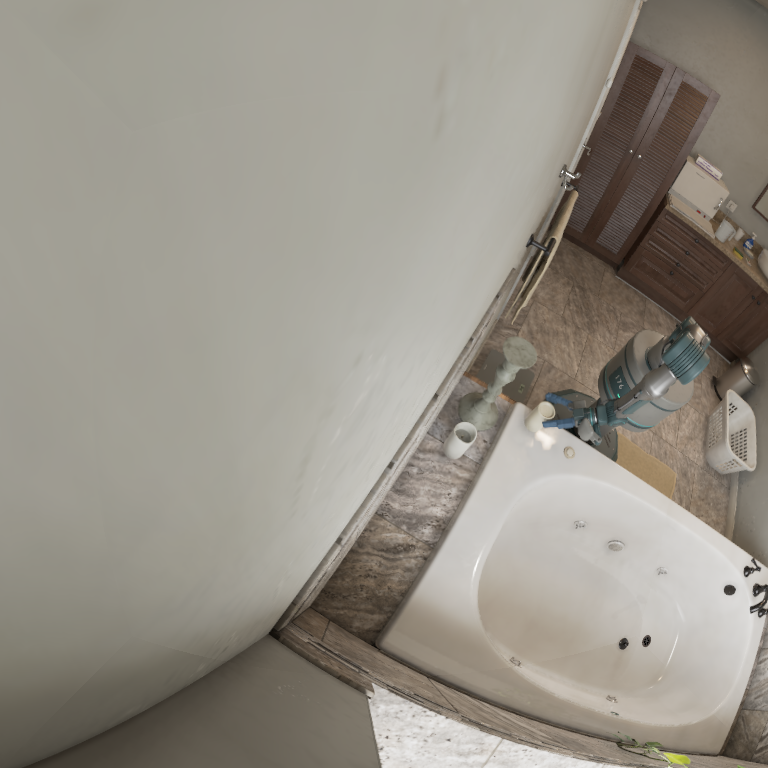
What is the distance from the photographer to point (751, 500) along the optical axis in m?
1.523

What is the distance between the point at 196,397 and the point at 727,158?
11.702 feet

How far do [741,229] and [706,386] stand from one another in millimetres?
1394

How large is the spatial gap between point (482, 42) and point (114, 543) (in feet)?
0.605

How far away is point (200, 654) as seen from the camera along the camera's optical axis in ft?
0.607

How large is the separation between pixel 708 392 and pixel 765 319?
84.3 centimetres

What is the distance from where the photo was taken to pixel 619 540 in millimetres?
1401

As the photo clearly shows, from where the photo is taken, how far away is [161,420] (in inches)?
2.64

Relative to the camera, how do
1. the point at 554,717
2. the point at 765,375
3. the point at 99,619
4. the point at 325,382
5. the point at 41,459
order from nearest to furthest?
the point at 41,459
the point at 99,619
the point at 325,382
the point at 554,717
the point at 765,375

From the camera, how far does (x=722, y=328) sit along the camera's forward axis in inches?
86.96

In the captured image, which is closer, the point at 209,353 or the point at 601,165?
the point at 209,353

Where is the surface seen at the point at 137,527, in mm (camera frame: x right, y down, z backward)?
(-61, 36, -74)

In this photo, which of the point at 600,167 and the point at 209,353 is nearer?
the point at 209,353

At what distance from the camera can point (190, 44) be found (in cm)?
2.8

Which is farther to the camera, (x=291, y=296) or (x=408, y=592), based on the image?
(x=408, y=592)

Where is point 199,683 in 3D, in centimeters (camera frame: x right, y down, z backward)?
(-15.3, 24.8, -21.2)

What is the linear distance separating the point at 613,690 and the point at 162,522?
210.1cm

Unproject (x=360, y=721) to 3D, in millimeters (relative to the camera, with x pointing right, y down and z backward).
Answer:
(-29, 414, -325)

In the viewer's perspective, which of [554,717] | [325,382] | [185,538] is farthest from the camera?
[554,717]

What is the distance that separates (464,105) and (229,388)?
0.125 metres

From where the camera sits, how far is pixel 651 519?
3.916ft

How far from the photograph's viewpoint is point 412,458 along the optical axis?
1235 millimetres

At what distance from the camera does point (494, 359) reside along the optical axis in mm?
2062
